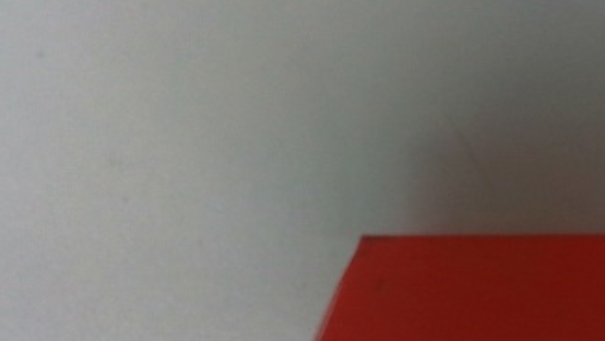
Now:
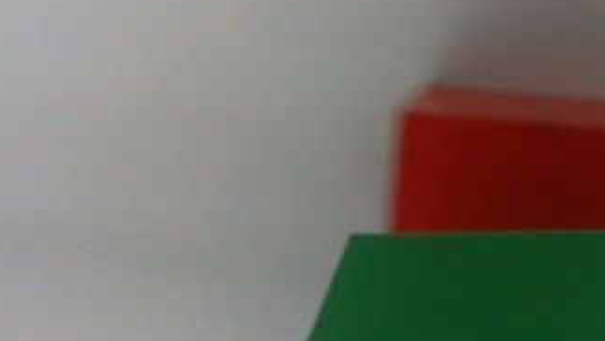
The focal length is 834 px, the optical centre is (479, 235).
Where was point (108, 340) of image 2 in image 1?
out of view
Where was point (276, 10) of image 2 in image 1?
[188, 79]
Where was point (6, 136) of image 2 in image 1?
out of view
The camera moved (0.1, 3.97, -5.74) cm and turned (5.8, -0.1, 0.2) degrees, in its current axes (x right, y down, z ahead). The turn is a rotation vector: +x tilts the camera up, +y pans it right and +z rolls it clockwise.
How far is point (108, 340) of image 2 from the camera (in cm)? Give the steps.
Same point in image 1: out of view, so can't triangulate
Depth ≈ 20.8 cm
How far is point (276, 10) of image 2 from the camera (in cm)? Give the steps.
Same point in image 1: (188, 79)
Lens distortion: small
Corrected for the turn = (188, 79) rotated by (-5.8, 0.1, -0.2) degrees = (193, 166)
Parallax in y = 166 - 10 = 156 px
Pixels from centre = 166 - 235 = -69 px
Depth = (focal length × move down - pixels from centre × move ahead) / parallax = (834 × 3.97 - (-69) × (-5.74)) / 156 = (3310.98 - 396.06) / 156 = 2914.92 / 156 = 18.7 cm
